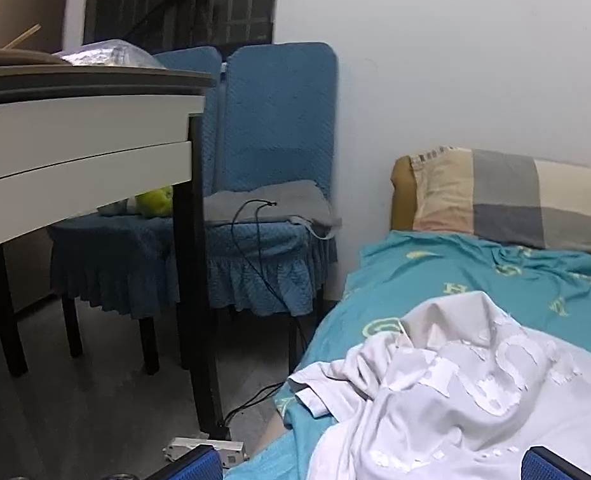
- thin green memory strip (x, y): Not in frame
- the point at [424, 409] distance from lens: 34 cm
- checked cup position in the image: Can't see any checked cup
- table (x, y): [20, 149]
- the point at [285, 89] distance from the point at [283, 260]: 61 cm
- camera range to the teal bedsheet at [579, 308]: 70 cm
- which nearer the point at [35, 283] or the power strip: The power strip
